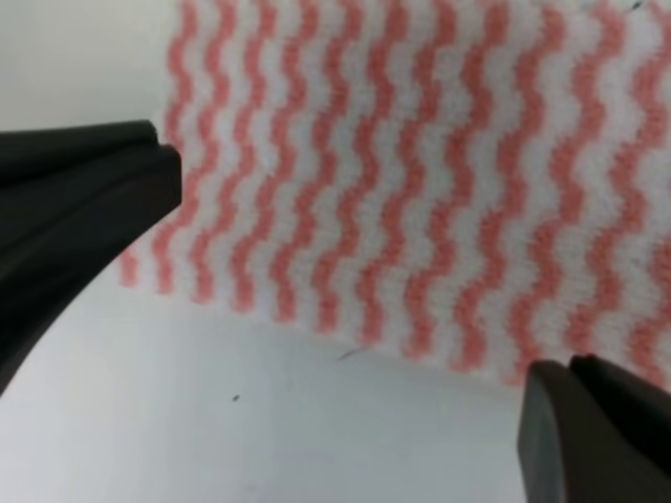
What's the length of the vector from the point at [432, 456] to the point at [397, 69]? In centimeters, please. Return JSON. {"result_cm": 10.7}
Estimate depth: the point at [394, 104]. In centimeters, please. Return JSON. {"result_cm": 17.7}
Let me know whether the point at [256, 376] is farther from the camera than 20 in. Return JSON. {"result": false}
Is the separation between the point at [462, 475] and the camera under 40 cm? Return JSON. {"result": true}
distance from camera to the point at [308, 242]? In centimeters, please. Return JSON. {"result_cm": 18.4}
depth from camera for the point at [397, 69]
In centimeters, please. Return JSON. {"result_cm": 17.7}
